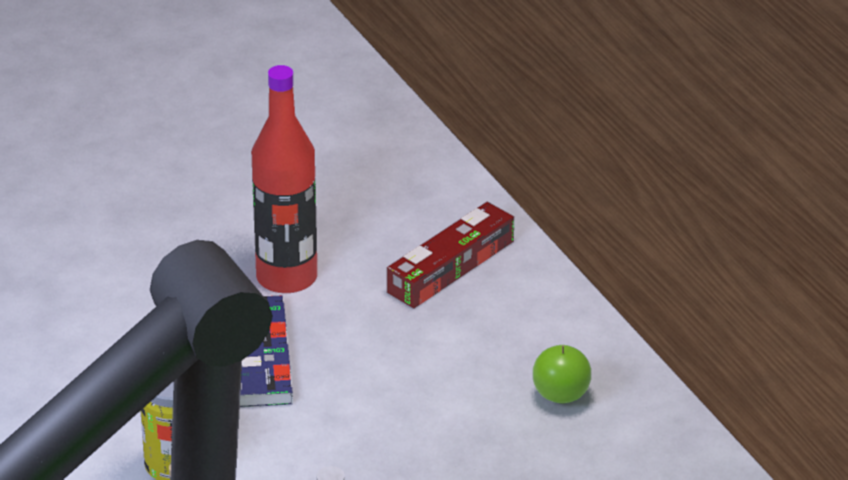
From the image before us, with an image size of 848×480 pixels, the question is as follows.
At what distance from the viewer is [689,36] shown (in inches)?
218.41

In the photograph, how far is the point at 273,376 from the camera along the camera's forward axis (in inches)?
136.54

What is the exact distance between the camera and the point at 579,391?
3.432 meters

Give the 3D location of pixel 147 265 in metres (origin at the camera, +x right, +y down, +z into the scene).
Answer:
(-0.341, 0.031, 3.662)

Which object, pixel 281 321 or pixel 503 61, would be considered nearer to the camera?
pixel 281 321

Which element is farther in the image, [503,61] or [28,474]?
[503,61]

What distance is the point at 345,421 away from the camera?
135.19 inches

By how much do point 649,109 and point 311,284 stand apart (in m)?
1.836

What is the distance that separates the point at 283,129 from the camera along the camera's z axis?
3.493 meters

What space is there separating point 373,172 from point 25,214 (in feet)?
1.465

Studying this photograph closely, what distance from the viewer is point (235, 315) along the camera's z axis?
9.480 feet

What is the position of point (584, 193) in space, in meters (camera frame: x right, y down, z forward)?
(0.279, -0.081, 5.161)

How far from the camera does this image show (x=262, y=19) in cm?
409.4

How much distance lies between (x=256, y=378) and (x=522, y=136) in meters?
1.898

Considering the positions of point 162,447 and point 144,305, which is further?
point 144,305

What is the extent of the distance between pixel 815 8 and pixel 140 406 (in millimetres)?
2987

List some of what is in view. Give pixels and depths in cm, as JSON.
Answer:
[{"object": "bottle", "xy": [284, 193], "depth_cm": 352.6}]

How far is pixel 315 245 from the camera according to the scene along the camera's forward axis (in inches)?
142.07
